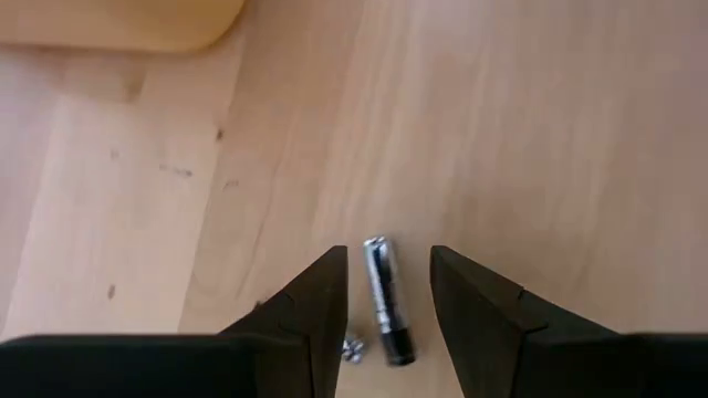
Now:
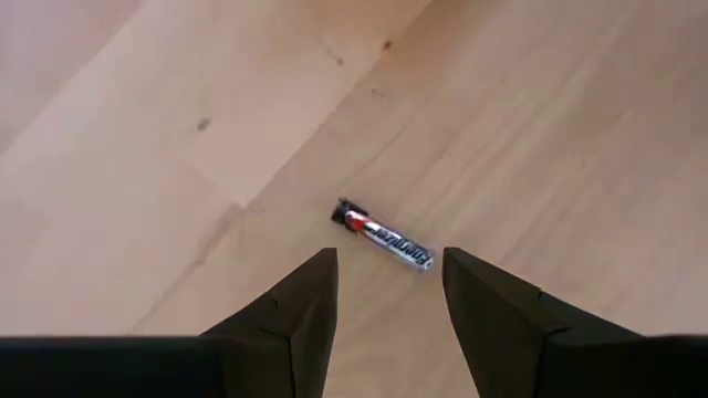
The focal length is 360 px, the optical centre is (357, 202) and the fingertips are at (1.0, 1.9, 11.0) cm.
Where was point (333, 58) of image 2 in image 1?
[181, 172]
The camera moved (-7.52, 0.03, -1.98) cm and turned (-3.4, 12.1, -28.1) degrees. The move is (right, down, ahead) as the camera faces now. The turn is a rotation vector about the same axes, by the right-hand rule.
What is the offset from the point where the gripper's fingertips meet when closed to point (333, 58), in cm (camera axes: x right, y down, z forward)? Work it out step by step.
Same point in image 1: (181, 172)
Lens distortion: small
Corrected for the turn = (181, 172) rotated by (3.4, -12.1, 28.1) degrees = (122, 34)
Disparity in x = 122 − 333 = -211 px
Pixels from centre = 122 − 357 = -235 px
Depth = (focal length × move right − pixels from centre × move ahead) ÷ disparity = (360 × (-7.52) − (-235) × (-1.98)) ÷ (-211) = (-2707.2 − 465.3) ÷ (-211) = -3172.5 ÷ (-211) = 15.0 cm
Right of the camera = (x − centre x) × depth ÷ focal length = (333 − 357) × 15.0 ÷ 360 = -1.0 cm
Down from the camera = (y − centre y) × depth ÷ focal length = (58 − 202) × 15.0 ÷ 360 = -6.0 cm
From the fingertips = (right, down, depth) − fingertips = (-1.0, -6.0, 15.0) − (1.0, 1.9, 11.0) = (-2.0, -7.9, 4.0) cm
Between the fingers? no
